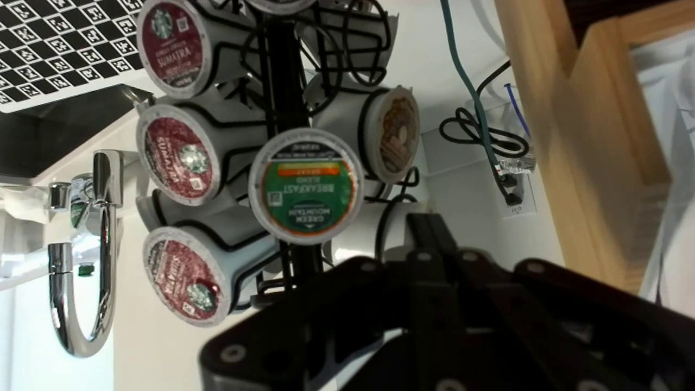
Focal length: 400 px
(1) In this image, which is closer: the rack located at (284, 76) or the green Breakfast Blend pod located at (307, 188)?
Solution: green Breakfast Blend pod
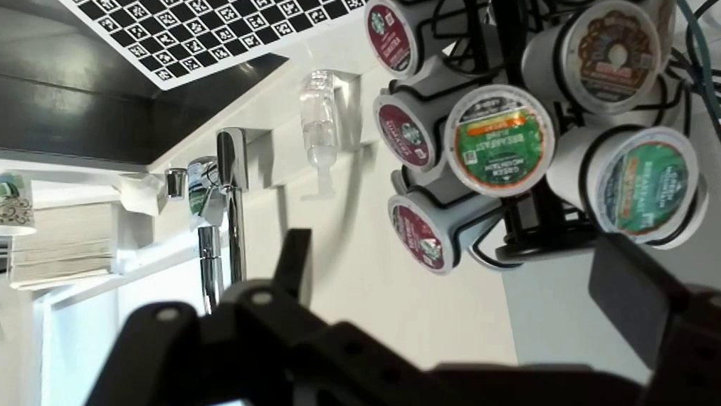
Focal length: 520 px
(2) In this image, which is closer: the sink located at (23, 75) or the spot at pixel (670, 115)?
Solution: spot at pixel (670, 115)
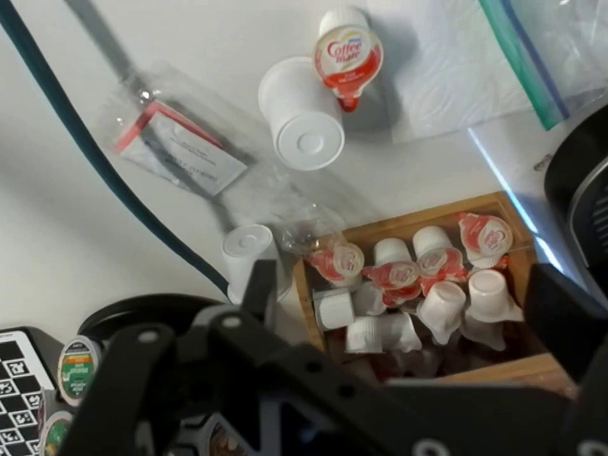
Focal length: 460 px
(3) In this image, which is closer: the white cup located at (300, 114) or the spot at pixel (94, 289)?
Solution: white cup located at (300, 114)
